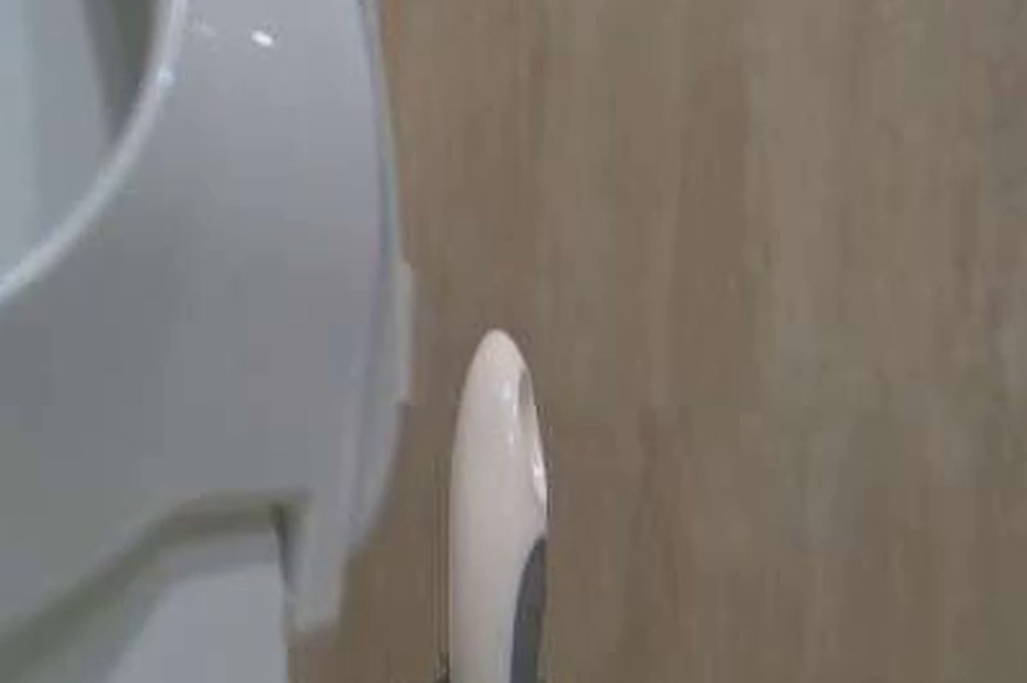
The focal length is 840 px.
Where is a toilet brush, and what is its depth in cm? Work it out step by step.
Pixel: (496, 576)
Edges: (449, 572), (544, 575)
Size in pixels = √((544 − 449)² + (575 − 572)²) = 95 px
Real size ≈ 2.1 cm
Distance = focal length × real size / size in pixels = 840 × 2.1 / 95 = 18.6 cm
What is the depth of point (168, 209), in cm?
22.5
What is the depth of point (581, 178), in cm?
57.9
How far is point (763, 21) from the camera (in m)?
0.51
